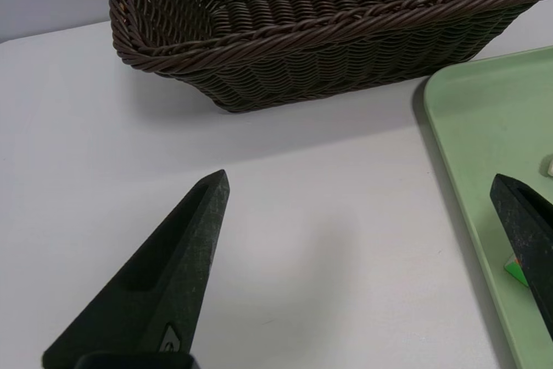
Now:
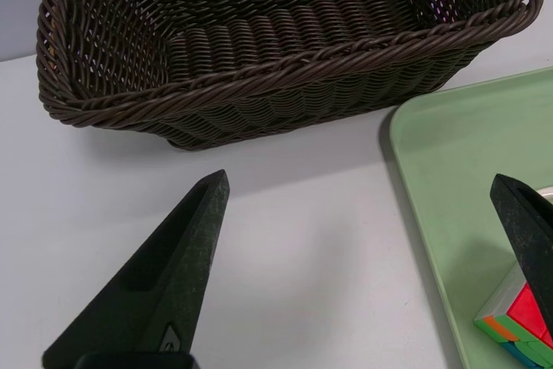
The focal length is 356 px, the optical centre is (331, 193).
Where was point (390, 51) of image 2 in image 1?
[435, 9]
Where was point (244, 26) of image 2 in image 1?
[283, 1]
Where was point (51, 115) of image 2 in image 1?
[124, 61]
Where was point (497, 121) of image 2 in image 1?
[525, 90]
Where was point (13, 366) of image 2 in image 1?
[73, 300]
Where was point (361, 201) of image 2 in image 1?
[396, 160]
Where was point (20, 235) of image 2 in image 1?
[74, 186]
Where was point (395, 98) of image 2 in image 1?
[429, 67]
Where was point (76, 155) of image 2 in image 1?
[124, 116]
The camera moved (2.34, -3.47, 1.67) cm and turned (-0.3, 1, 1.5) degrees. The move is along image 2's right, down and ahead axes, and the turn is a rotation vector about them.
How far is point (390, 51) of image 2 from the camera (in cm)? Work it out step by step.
Match in image 1: (435, 9)
Lens distortion: small
With the camera's turn undone = (435, 9) rotated by (0.3, -1, -1.5) degrees = (424, 5)
Shift in y = 5 − 51 = -46 px
Pixels from centre = 5 − 193 = -188 px
Depth = (focal length × move down − pixels from centre × move ahead) ÷ shift = (356 × (-3.47) − (-188) × 1.67) ÷ (-46) = (-1235.32 − (-313.96)) ÷ (-46) = -921.36 ÷ (-46) = 20.0 cm
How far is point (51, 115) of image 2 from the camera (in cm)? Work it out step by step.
Match in image 1: (124, 61)
Lens distortion: small
With the camera's turn undone = (124, 61) rotated by (0.3, -1, -1.5) degrees = (112, 63)
Shift in x = 112 − 51 = 61 px
Pixels from centre = 112 − 331 = -219 px
Depth = (focal length × move right − pixels from centre × move ahead) ÷ shift = (356 × 2.34 − (-219) × 1.67) ÷ 61 = (833.04 − (-365.73)) ÷ 61 = 1198.77 ÷ 61 = 19.7 cm
